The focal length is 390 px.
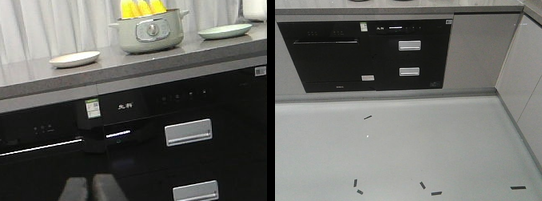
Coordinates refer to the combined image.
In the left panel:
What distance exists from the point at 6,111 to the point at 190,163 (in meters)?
0.674

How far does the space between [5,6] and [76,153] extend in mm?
863

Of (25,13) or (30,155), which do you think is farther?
(25,13)

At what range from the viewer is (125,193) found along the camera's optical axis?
4.725 ft

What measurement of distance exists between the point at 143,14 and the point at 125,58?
9.18 inches

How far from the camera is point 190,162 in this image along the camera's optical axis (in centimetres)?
145.8

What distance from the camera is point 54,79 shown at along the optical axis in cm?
128.6

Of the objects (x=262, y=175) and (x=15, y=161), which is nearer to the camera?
(x=15, y=161)

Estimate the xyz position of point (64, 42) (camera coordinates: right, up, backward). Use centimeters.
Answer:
(-33.4, 28.3, -189.5)

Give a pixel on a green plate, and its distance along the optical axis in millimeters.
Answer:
(225,31), 1611 millimeters

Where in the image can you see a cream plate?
(74, 58)

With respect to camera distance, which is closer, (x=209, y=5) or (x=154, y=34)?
(x=154, y=34)

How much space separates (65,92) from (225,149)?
1.993 ft

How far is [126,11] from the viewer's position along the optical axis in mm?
1536

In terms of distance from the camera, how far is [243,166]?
1.498 metres

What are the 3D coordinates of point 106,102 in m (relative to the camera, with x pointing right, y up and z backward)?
(-0.094, -0.009, -1.348)

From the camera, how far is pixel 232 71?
1.404m

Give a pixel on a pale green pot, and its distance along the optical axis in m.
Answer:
[149,34], 1.418 m

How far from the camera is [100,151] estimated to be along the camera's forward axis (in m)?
1.383

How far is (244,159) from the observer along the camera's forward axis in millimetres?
1493
